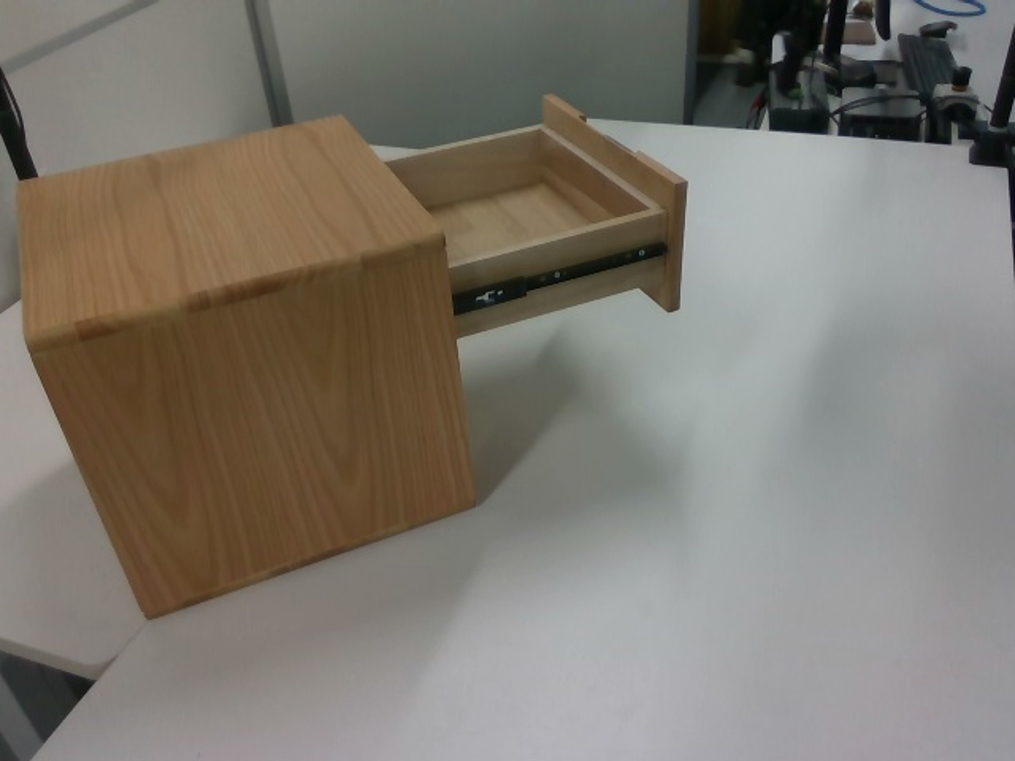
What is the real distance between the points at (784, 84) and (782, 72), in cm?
1.5
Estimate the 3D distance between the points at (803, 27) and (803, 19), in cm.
1.1
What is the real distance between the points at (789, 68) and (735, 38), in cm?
12.0
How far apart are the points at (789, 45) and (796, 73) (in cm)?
3.4
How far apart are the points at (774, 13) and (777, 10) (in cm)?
0.4
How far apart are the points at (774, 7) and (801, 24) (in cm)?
5.9
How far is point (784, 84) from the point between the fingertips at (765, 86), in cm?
4.4
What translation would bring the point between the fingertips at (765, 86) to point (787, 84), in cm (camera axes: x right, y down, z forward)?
3.3, -1.0, 2.7
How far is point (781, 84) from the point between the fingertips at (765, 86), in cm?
4.4
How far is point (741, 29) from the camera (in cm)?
103.8
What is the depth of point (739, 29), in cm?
103.6
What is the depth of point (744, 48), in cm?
104.8
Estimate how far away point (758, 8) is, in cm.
101.7
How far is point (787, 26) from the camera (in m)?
1.065
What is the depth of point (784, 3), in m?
1.043
